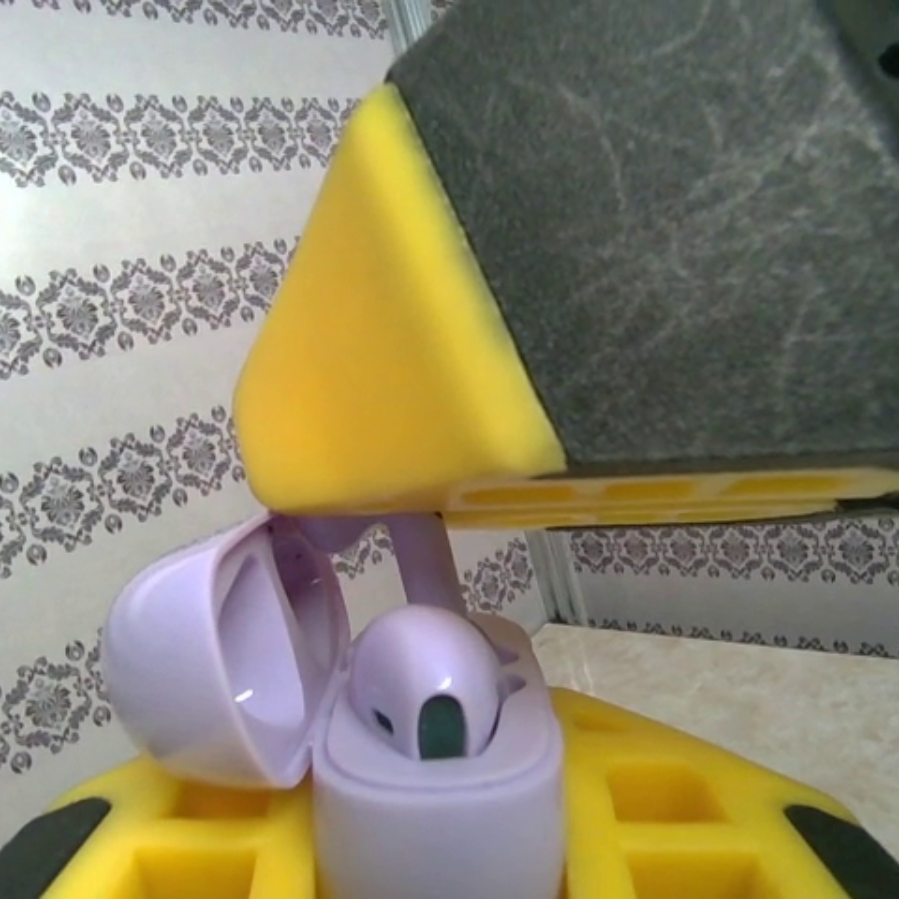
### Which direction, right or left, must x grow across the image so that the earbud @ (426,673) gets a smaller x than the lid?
left

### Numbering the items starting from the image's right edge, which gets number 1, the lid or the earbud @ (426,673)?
the earbud

